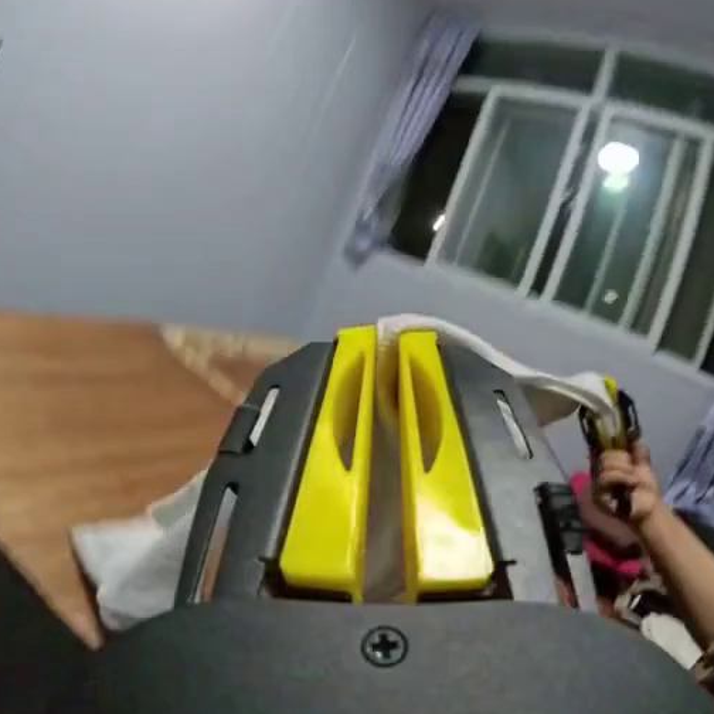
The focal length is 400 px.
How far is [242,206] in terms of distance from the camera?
2693mm

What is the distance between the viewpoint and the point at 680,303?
7.826ft

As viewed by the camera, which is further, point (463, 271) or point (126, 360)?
point (463, 271)

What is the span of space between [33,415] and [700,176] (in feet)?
13.491

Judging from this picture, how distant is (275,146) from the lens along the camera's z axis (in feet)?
8.715

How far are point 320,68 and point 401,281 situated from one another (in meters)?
1.842

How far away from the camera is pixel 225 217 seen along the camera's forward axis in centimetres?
262.9

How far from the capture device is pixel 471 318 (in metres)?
2.935

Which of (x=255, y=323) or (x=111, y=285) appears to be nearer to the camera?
(x=111, y=285)

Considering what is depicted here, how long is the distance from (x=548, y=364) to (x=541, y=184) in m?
1.496

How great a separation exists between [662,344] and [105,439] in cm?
336.3

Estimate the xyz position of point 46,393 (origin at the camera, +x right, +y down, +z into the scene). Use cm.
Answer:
(-102.9, 13.0, 109.7)

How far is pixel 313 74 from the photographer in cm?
256.3

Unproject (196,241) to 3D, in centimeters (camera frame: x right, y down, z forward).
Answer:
(-110.4, -77.0, 253.9)

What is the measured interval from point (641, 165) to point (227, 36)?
3.171 m

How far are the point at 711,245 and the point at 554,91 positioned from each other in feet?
6.061

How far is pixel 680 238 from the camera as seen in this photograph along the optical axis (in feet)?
7.645

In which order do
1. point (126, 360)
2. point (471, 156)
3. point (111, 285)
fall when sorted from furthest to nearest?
point (471, 156) → point (111, 285) → point (126, 360)

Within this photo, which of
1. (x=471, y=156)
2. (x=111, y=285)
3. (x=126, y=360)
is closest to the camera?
(x=126, y=360)

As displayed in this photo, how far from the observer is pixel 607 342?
2.531 meters

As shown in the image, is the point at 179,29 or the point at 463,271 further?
the point at 463,271

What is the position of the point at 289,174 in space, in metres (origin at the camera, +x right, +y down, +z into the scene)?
(-0.535, -1.392, 2.869)

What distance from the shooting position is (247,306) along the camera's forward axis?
10.163 ft
